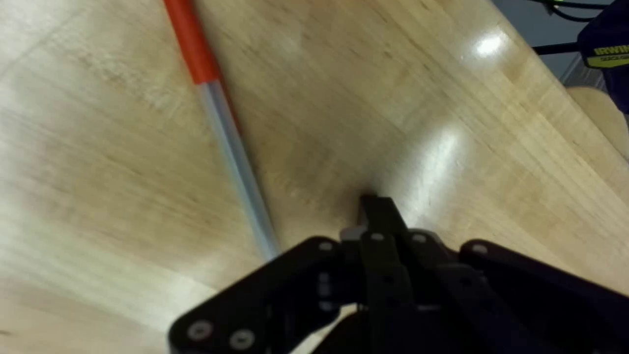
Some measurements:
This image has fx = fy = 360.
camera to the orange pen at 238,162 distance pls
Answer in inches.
Estimated at 5.7in.
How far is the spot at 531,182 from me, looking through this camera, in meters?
I'd say 0.196m.
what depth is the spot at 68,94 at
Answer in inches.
It's roughly 4.9in from the lens.
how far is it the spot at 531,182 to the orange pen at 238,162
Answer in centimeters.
15.8cm
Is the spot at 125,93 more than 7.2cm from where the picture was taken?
Yes
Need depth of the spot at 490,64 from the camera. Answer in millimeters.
It's roughly 170mm from the lens.
